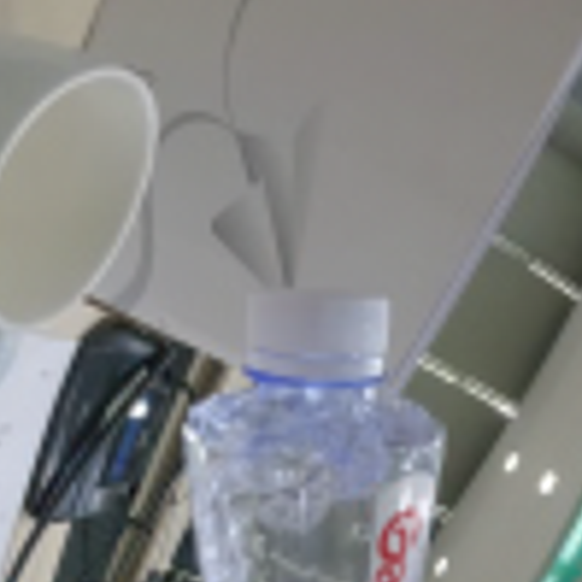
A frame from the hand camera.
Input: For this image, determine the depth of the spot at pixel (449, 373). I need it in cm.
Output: About 490.4 centimeters.
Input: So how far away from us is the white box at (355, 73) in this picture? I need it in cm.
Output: About 20.6 centimeters.
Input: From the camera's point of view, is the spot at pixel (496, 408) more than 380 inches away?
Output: No.
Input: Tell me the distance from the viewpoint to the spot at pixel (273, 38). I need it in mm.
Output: About 209 millimeters.
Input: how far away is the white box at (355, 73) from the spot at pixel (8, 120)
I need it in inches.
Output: About 5.9 inches.
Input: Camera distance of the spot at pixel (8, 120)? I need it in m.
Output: About 0.097 meters.
